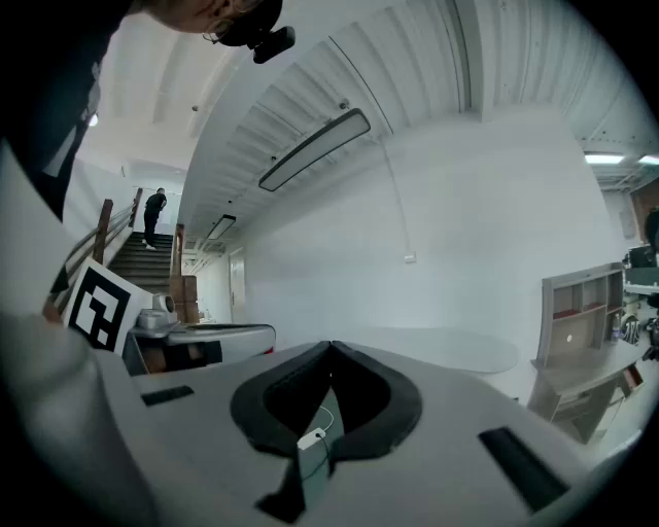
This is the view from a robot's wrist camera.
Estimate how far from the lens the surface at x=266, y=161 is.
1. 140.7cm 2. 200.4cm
1
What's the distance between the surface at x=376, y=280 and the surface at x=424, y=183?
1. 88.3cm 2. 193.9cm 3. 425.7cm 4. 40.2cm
1
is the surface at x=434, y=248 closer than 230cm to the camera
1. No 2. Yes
2
